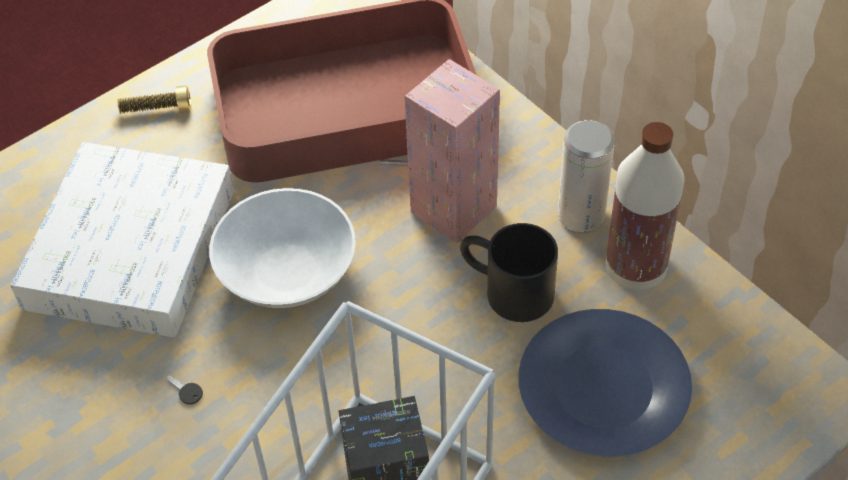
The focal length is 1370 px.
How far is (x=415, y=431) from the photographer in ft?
4.09

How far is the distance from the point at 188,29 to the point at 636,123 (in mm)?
1410

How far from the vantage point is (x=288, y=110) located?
1653 millimetres

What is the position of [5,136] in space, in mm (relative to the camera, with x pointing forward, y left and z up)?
(2788, 849, 210)

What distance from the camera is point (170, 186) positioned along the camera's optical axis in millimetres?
1528

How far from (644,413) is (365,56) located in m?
0.59

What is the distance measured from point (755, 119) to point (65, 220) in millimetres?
805

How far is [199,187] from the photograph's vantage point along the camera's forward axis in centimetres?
152.6

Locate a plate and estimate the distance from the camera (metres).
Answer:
(605, 382), 1.408 metres

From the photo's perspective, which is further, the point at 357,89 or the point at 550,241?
the point at 357,89

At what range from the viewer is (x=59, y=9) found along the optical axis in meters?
3.02

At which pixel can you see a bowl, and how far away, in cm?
(282, 247), 152.5 cm

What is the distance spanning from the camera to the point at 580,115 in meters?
1.94

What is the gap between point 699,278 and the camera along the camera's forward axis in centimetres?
149.0

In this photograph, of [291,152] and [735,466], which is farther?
[291,152]

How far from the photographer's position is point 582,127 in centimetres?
144.9

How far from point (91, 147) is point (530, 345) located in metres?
0.55

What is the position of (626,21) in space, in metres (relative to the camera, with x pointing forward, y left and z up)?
(1.733, -0.255, 0.275)

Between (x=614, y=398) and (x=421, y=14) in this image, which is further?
(x=421, y=14)
